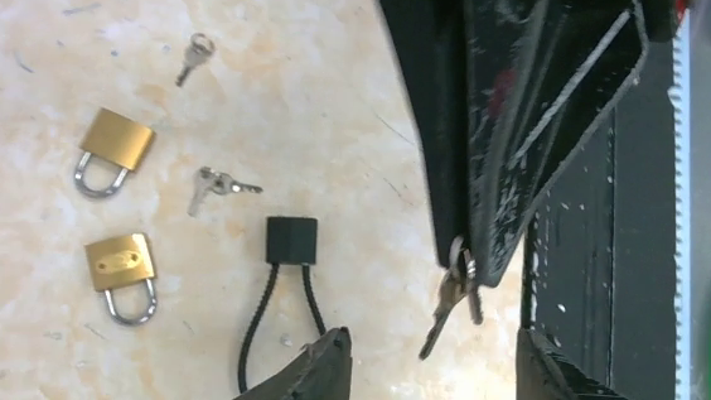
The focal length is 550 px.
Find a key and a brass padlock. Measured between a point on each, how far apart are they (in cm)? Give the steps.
Key: pixel (451, 287), depth ≈ 16.0 cm
Brass padlock: pixel (117, 255), depth ≈ 34.8 cm
Gap across the image ≈ 20.9 cm
Depth gap = 34.8 - 16.0 = 18.8 cm
Straight-line distance = √(gap across the image² + depth gap²) = √(20.9² + 18.8²) = 28.1 cm
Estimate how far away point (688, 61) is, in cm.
45.1
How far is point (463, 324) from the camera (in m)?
0.394
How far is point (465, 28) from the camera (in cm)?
10.9
